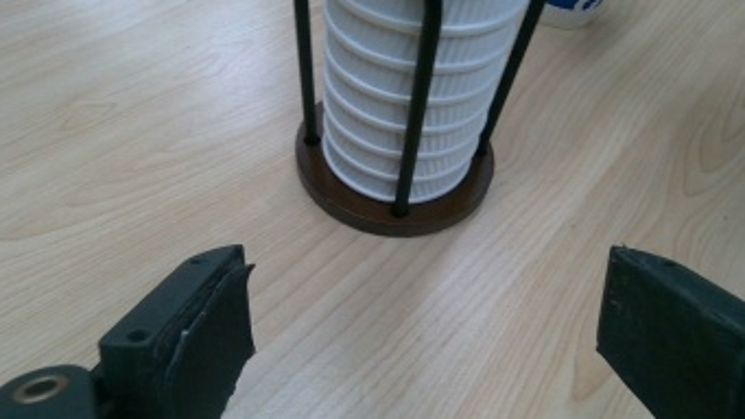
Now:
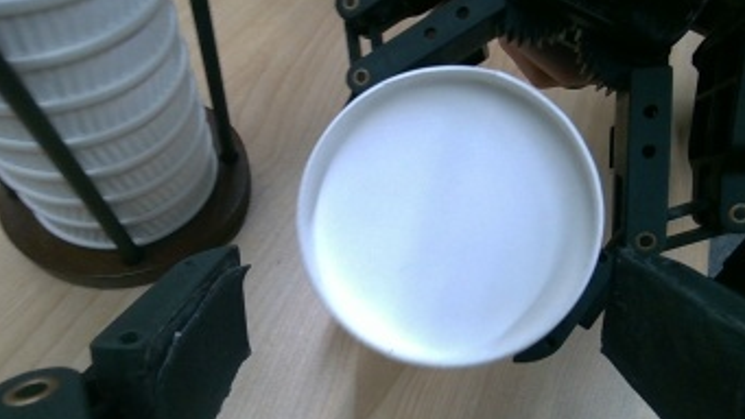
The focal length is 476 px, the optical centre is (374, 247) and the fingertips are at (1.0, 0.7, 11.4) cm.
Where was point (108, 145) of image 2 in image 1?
[441, 109]
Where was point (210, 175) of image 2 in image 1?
[470, 161]
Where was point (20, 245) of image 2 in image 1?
[305, 181]
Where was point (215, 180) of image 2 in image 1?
[469, 166]
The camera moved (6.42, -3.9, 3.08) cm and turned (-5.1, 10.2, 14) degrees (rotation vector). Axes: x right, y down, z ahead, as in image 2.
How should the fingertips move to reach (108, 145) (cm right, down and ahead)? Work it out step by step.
Match in image 1: (441, 109)
Lens distortion: small
Corrected for the turn = (441, 109) rotated by (5.1, -10.2, -14) degrees = (316, 60)
Disparity in x = 316 − 108 = 208 px
Pixels from centre = 316 − 374 = -58 px
Depth = (focal length × move right − pixels from centre × move ahead) ÷ disparity = (476 × 6.42 − (-58) × 3.08) ÷ 208 = (3055.92 − (-178.64)) ÷ 208 = 3234.56 ÷ 208 = 15.6 cm
Right of the camera = (x − centre x) × depth ÷ focal length = (108 − 374) × 15.6 ÷ 476 = -8.7 cm
Down from the camera = (y − centre y) × depth ÷ focal length = (145 − 247) × 15.6 ÷ 476 = -3.3 cm
From the fingertips = (right, down, depth) − fingertips = (-8.7, -3.3, 15.6) − (1.0, 0.7, 11.4) = (-9.7, -4.0, 4.2) cm
Between the fingers? no
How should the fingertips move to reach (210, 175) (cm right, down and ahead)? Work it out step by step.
Match in image 1: (470, 161)
Lens distortion: small
Corrected for the turn = (470, 161) rotated by (5.1, -10.2, -14) degrees = (357, 108)
Disparity in x = 357 − 210 = 147 px
Pixels from centre = 357 − 374 = -17 px
Depth = (focal length × move right − pixels from centre × move ahead) ÷ disparity = (476 × 6.42 − (-17) × 3.08) ÷ 147 = (3055.92 − (-52.36)) ÷ 147 = 3108.28 ÷ 147 = 21.1 cm
Right of the camera = (x − centre x) × depth ÷ focal length = (210 − 374) × 21.1 ÷ 476 = -7.3 cm
Down from the camera = (y − centre y) × depth ÷ focal length = (175 − 247) × 21.1 ÷ 476 = -3.2 cm
From the fingertips = (right, down, depth) − fingertips = (-7.3, -3.2, 21.1) − (1.0, 0.7, 11.4) = (-8.3, -3.9, 9.7) cm
Between the fingers? no
